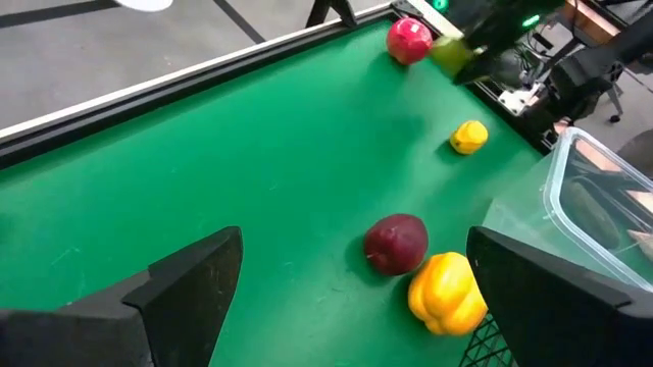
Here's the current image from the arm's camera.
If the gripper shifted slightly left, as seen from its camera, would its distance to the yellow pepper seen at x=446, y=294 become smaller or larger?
larger
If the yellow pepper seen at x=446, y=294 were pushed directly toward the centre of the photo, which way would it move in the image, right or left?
left
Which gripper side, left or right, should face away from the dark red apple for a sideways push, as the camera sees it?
left
